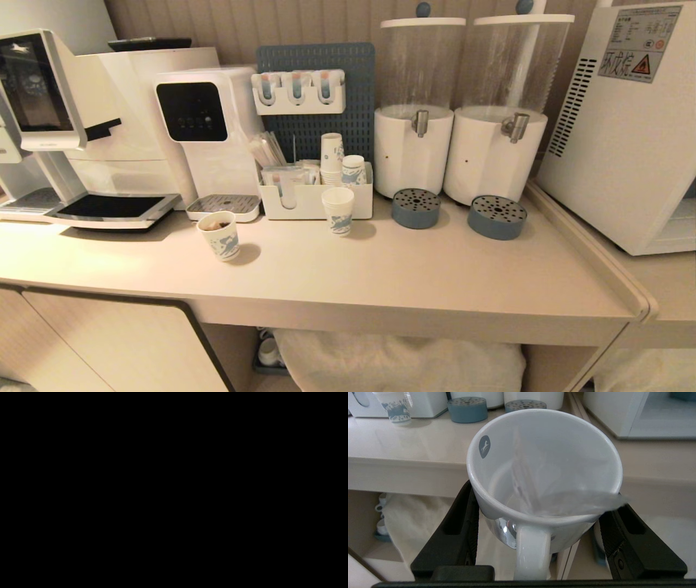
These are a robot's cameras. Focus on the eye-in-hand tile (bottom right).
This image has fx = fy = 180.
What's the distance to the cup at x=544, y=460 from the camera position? about 5.3 inches
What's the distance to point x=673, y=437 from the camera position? about 16.2 inches
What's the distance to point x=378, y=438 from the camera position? about 17.5 inches
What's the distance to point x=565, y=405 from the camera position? about 25.2 inches
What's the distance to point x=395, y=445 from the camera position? about 16.2 inches
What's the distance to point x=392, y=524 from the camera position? about 27.6 inches
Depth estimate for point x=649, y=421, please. about 15.3 inches
